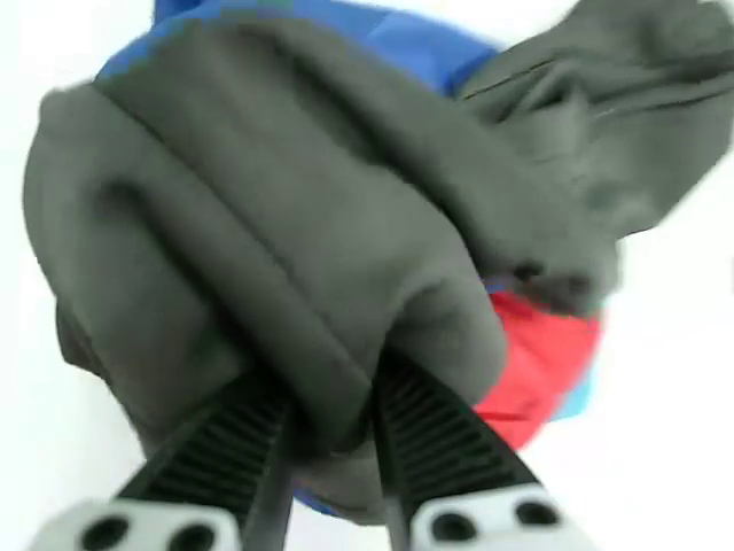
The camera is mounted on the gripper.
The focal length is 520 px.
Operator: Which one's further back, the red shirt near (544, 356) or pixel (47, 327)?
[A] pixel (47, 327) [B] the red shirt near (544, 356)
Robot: A
